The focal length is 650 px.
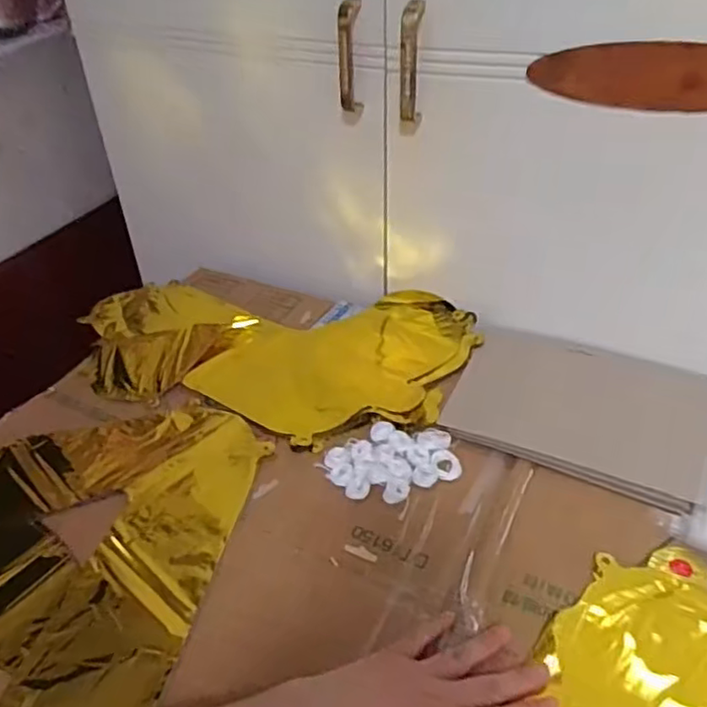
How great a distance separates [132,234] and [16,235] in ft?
0.929

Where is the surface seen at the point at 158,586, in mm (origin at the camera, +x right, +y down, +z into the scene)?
(-150, 178, 484)

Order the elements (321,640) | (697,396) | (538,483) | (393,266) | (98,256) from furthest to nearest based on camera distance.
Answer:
(98,256) → (393,266) → (697,396) → (538,483) → (321,640)

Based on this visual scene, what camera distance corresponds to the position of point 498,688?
16.60 inches

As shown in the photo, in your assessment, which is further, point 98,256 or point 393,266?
point 98,256

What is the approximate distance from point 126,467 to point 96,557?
0.315 feet

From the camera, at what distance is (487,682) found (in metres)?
0.423

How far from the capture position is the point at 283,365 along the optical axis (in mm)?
684

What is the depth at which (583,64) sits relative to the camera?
0.545 meters

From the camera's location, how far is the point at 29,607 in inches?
18.47

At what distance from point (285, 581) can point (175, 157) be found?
0.717 metres

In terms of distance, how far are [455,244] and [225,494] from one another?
35.4 centimetres

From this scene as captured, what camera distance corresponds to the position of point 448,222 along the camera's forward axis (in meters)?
0.700

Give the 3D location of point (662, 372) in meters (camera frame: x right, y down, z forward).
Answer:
(0.295, 0.018, 0.675)

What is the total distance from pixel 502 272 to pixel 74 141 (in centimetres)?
82.3

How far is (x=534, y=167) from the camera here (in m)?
0.664

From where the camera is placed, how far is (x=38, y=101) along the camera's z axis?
1.021 meters

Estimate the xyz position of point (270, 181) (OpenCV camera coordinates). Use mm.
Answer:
(-137, -275, 1041)

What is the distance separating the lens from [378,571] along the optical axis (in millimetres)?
503

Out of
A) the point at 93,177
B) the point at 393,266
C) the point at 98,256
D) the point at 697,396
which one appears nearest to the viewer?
the point at 697,396

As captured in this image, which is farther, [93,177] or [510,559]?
[93,177]

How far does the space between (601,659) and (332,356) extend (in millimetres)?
379

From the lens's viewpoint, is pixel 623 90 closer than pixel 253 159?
Yes
